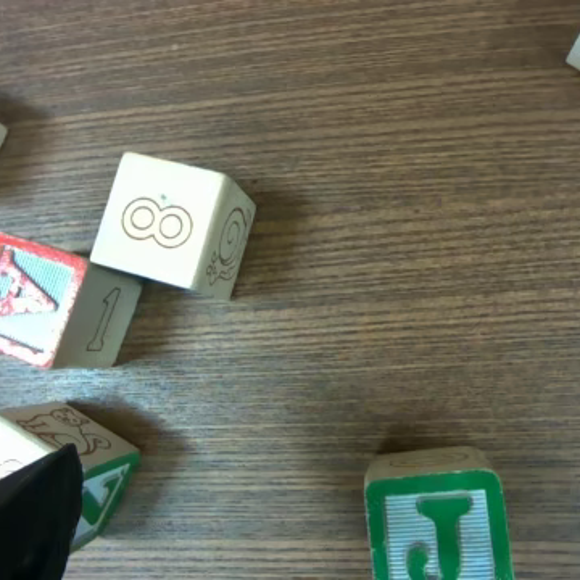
If the pale wooden cube seen at (179, 215) were mistakenly moved to exactly where the green-sided wooden cube seen at (432, 490) is, would it shift to the right or left?
Options: right | left
right

If the pale wooden cube seen at (179, 215) and the green-sided wooden cube seen at (432, 490) traded places, would the pale wooden cube seen at (179, 215) then be on the left or right of the green-sided wooden cube seen at (432, 490) in the photo?
Options: left | right
right

